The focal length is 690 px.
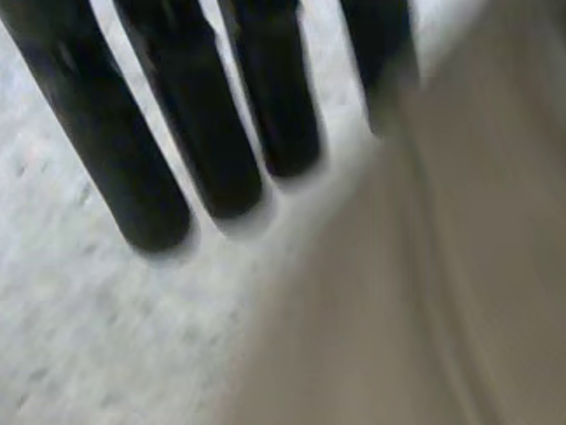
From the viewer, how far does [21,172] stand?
26.01 inches

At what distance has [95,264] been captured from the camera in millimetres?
631

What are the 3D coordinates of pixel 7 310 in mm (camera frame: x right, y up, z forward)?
(-226, -82, 588)

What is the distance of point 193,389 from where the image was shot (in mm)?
594

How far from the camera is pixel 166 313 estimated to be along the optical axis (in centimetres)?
62.5

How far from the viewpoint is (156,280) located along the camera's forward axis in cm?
64.0

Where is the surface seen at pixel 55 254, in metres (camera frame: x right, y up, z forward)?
(-0.199, -0.038, 0.627)

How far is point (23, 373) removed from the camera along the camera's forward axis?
22.16 inches

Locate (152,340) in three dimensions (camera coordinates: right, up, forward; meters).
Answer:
(-0.113, -0.112, 0.608)

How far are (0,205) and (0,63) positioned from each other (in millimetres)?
160

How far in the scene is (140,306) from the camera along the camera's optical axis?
2.041 ft

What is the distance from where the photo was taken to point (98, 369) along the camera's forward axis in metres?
0.581

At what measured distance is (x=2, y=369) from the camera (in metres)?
0.560
